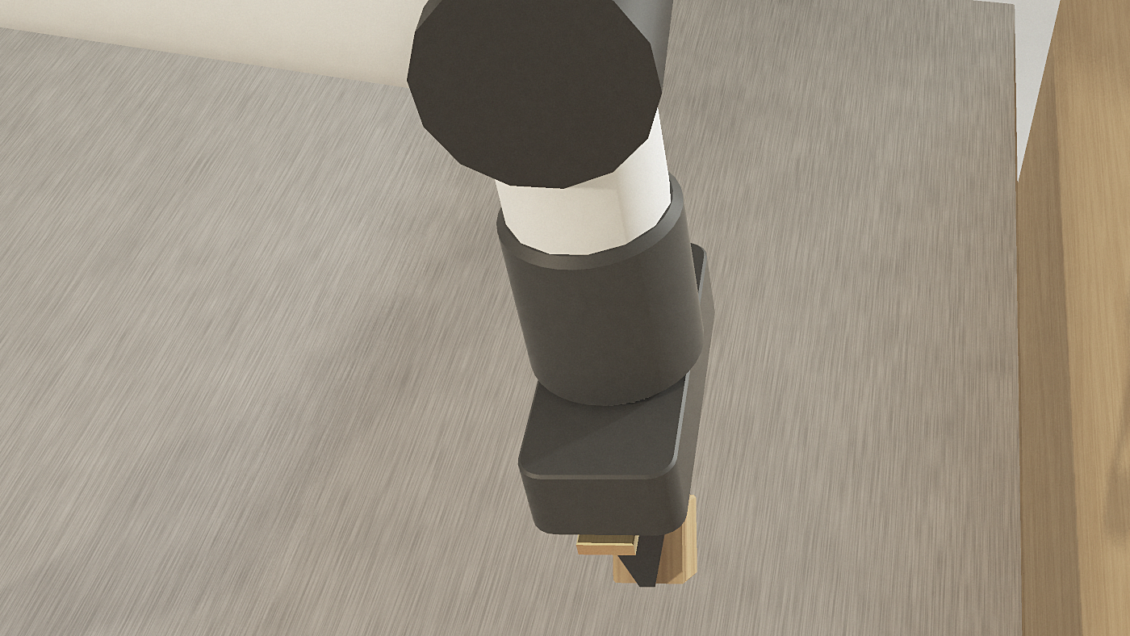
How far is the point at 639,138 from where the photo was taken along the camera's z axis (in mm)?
443

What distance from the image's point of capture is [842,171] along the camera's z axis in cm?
117.4

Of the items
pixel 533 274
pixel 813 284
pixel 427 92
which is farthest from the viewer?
pixel 813 284

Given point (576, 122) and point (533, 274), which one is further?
point (533, 274)

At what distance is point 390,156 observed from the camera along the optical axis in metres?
1.192

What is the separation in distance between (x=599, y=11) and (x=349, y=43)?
7.7cm

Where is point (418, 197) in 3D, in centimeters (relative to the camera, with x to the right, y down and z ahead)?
(-10.8, -8.9, 115.4)

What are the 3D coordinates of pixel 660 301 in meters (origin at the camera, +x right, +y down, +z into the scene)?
(0.031, -0.005, 0.505)

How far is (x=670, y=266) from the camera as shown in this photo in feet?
1.646

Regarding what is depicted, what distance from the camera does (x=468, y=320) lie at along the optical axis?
105.1 centimetres

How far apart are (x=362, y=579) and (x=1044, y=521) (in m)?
0.486

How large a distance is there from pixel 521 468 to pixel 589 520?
0.029 meters

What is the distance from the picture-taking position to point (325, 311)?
105.9 centimetres

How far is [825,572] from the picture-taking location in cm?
88.8

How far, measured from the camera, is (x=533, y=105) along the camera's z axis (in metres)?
0.440

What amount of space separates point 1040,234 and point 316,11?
960 millimetres

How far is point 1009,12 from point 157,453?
32.21 inches

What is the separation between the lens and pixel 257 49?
454mm

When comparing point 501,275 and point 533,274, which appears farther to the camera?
point 501,275

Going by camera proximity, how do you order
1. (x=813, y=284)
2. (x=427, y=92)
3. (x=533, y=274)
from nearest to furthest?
(x=427, y=92), (x=533, y=274), (x=813, y=284)

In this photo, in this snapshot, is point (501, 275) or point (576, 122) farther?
point (501, 275)

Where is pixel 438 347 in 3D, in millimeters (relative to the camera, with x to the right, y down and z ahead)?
(-84, 19, 1031)

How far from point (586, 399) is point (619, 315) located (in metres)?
0.040
